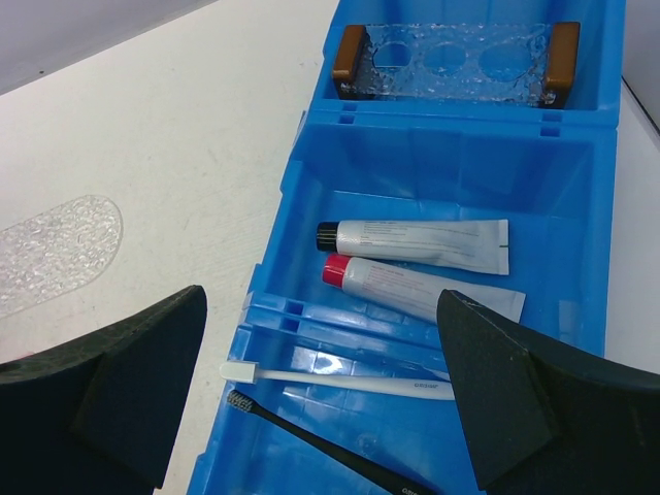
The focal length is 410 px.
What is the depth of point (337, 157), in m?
0.340
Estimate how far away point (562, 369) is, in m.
0.073
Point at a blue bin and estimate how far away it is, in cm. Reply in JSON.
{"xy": [592, 107], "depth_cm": 25.7}
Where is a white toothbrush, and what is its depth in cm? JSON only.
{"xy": [243, 371], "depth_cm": 29.4}
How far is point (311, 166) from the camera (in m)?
0.364
